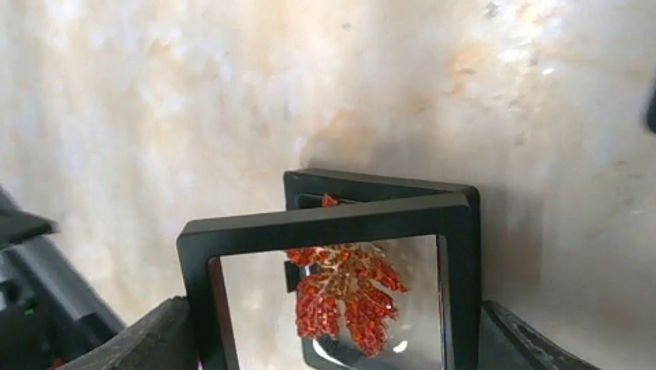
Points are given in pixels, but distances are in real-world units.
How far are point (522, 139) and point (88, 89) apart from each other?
25.9 cm

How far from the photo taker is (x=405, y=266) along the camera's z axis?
161 mm

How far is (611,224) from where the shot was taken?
0.124 meters

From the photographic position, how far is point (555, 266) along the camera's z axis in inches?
5.35

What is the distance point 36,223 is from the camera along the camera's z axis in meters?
0.155

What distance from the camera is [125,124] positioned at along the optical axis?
0.984 ft

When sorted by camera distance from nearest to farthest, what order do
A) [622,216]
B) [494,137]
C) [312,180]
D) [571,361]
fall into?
[571,361] < [622,216] < [494,137] < [312,180]

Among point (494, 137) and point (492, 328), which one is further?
point (494, 137)

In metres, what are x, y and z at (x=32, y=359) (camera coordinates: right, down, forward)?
(-0.221, 0.131, 0.442)

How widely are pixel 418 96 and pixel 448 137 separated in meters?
0.014

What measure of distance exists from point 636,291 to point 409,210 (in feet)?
0.170

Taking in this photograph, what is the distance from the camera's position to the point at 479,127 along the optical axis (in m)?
0.145

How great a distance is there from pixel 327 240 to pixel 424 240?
1.35 inches

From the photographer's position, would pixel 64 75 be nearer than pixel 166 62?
No

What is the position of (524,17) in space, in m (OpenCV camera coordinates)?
(0.043, -0.037, 0.131)

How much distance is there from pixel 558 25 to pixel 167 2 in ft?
0.552

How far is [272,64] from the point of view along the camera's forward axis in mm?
202

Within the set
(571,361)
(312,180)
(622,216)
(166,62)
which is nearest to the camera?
(571,361)

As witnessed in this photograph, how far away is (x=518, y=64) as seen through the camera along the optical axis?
5.28 inches

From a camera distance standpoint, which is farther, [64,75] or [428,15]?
[64,75]

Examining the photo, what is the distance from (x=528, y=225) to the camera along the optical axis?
0.140 m

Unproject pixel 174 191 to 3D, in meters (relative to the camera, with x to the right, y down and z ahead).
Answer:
(-0.070, 0.003, 0.277)

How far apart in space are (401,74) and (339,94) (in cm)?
2.6
